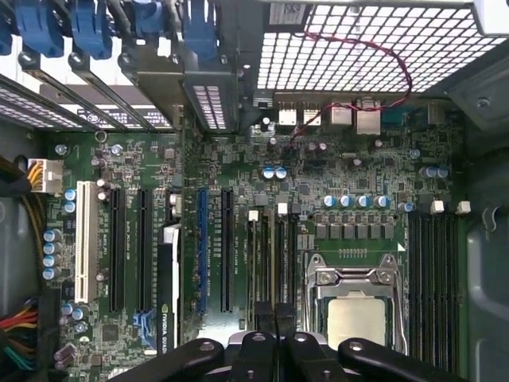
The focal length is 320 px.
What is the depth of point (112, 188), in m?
0.235
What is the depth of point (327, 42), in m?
0.144
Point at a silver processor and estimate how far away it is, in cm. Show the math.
Pixel: (355, 318)
Endpoints: (327, 321), (385, 317)
Apparent size = √((385 - 327)² + (321 - 317)²) = 58 px
Physical size ≈ 4.4 cm
Distance = focal length × physical size / apparent size = 320 × 4.4 / 58 = 24.3 cm
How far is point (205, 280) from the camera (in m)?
0.235
